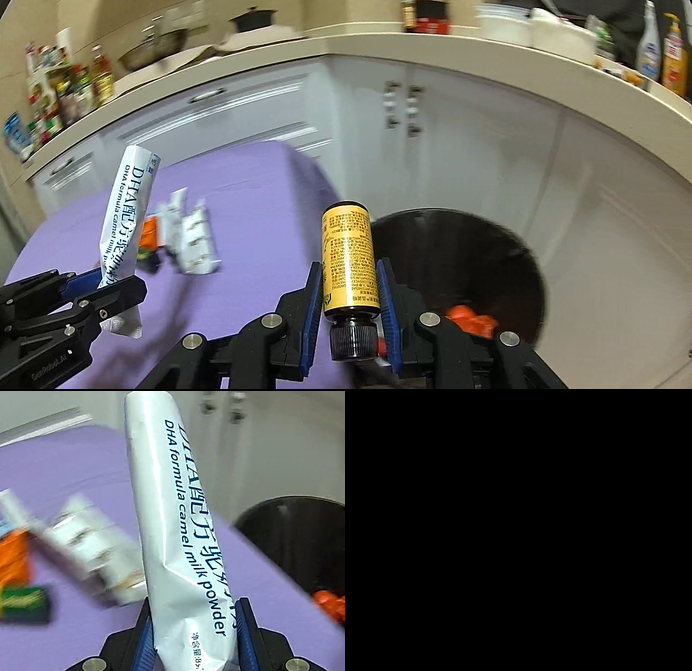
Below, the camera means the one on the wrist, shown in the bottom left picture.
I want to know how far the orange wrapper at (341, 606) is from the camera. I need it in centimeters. Approx. 42.8 cm.
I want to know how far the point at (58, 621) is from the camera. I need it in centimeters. Approx. 19.0 cm.
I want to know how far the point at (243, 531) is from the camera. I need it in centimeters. Approx. 40.0 cm.
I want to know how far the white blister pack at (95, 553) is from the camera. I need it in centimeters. Approx. 22.8 cm.
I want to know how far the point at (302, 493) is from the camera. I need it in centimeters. Approx. 58.1 cm.
